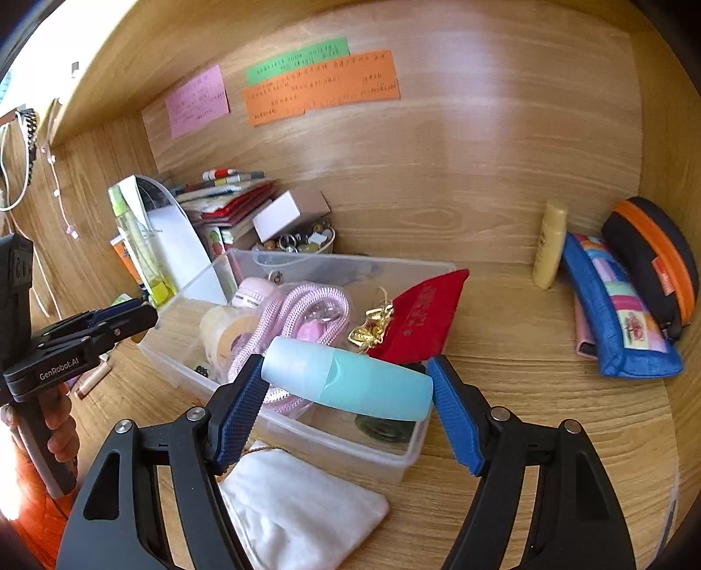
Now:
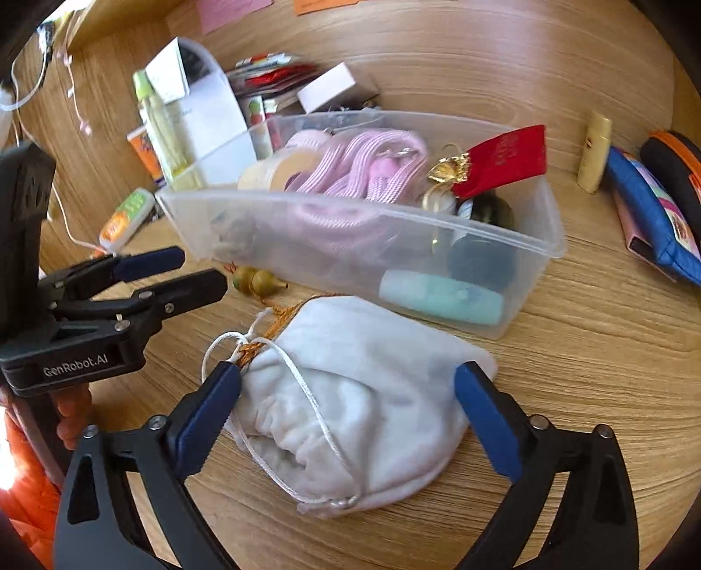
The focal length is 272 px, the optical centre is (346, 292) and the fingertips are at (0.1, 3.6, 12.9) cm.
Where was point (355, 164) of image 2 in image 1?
[285, 330]
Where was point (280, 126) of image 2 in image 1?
[237, 258]
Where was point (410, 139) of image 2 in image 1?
[335, 298]
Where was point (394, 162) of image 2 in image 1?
[319, 326]
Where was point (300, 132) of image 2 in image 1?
[249, 277]
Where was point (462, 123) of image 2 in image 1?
[392, 264]
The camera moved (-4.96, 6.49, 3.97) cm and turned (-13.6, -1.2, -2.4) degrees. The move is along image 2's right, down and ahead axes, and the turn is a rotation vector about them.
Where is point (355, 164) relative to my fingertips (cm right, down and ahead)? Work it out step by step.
Match in image 1: (285, 330)
Lens distortion: too large to triangulate
Depth ≈ 17.0 cm
Right of the camera ≈ 0.6 cm
Down from the camera ≈ -8.7 cm
From the fingertips = (right, down, depth) - fingertips = (0.6, -8.7, 17.0) - (0.1, 3.6, 12.9) = (0.5, -12.3, 4.1) cm
If I closed now, would that point be between the fingertips? no
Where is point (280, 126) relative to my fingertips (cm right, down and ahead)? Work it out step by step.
Match in image 1: (237, 258)
Lens distortion: too large to triangulate
Depth ≈ 25.4 cm
Right of the camera ≈ -7.3 cm
Down from the camera ≈ -18.3 cm
From the fingertips = (right, down, depth) - fingertips = (-7.3, -18.3, 25.4) - (0.1, 3.6, 12.9) = (-7.4, -21.9, 12.5) cm
If I closed now, would that point be between the fingertips? no
